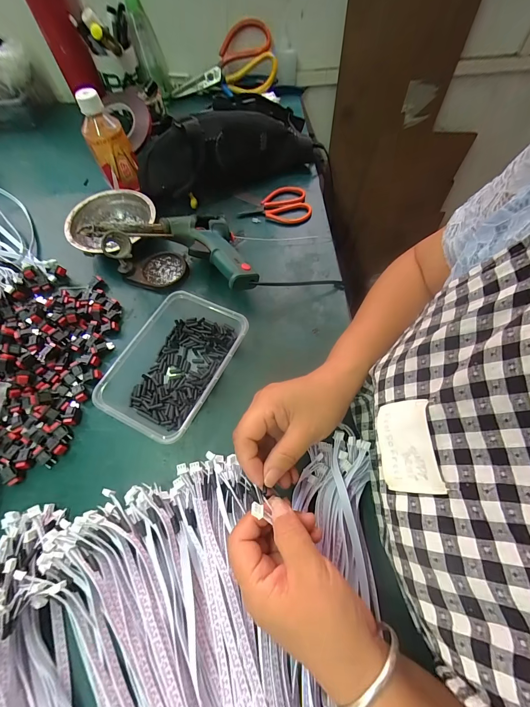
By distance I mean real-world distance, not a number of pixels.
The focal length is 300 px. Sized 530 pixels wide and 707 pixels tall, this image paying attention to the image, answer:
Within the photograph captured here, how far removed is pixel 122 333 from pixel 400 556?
0.380 metres

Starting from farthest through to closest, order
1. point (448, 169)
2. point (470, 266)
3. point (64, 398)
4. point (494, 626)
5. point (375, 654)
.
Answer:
1. point (448, 169)
2. point (64, 398)
3. point (470, 266)
4. point (375, 654)
5. point (494, 626)

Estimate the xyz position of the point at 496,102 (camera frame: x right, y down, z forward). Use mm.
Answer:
(472, -511, 611)

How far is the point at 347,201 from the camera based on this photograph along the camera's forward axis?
75.4 cm

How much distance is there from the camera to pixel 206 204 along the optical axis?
484 millimetres

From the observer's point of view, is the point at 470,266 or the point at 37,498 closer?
the point at 470,266

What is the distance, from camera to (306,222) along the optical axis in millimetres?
457

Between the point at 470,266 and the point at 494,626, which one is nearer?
the point at 494,626

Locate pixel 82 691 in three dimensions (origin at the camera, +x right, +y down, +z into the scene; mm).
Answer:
(-145, 269, 239)

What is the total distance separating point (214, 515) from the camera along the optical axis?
290 mm

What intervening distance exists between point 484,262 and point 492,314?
0.149 ft

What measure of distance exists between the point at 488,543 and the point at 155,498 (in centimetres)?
25.2

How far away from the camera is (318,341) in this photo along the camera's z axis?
37.6cm

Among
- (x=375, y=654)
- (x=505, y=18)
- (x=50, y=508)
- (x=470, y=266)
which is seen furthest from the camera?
(x=505, y=18)

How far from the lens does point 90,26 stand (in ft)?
1.594

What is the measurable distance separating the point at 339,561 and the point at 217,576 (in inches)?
4.17

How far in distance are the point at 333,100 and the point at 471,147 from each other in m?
0.356

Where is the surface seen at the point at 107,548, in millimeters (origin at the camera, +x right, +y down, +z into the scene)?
(-139, 172, 265)

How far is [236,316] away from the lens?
0.356 m

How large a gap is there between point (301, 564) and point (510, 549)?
0.115 m

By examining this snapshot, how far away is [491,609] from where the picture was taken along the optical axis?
0.484 ft

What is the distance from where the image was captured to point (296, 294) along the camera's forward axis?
1.323 feet

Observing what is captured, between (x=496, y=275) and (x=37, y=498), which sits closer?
(x=496, y=275)
